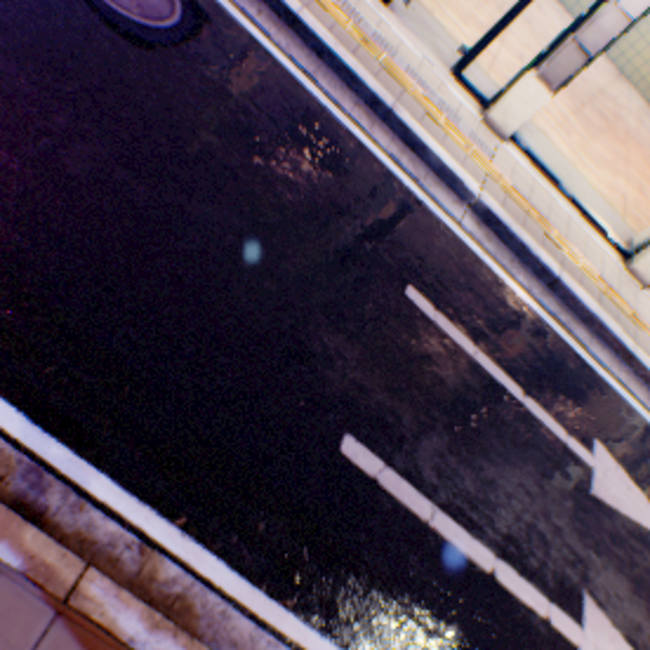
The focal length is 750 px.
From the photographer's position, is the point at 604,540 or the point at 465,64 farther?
the point at 465,64

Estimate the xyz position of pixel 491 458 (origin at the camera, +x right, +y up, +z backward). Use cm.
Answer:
(148, -120, -658)

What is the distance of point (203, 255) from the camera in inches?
223

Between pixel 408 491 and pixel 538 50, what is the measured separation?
1005 cm

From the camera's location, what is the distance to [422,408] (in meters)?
6.34

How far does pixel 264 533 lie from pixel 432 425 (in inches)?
83.9

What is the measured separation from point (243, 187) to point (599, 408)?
471 centimetres

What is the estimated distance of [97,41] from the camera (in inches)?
245

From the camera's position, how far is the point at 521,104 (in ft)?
31.6

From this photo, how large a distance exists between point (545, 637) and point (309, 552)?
232 centimetres

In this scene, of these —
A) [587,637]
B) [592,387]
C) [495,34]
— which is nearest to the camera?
[587,637]

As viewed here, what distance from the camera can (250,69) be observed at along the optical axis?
24.4 ft

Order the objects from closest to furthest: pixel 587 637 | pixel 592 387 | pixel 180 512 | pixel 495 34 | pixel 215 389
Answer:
1. pixel 180 512
2. pixel 215 389
3. pixel 587 637
4. pixel 592 387
5. pixel 495 34

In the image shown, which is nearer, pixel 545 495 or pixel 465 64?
pixel 545 495

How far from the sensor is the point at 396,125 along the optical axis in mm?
8511

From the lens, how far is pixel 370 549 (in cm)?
514

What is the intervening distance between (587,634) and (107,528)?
14.0 ft

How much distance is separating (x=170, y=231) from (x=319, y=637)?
9.86 feet

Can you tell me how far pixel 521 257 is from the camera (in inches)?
352

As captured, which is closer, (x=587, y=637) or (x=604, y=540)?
(x=587, y=637)

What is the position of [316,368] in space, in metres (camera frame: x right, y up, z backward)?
(-0.06, -0.36, -5.78)

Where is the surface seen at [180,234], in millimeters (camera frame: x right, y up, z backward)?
(-1060, 642, -5629)

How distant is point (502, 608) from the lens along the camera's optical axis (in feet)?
18.5
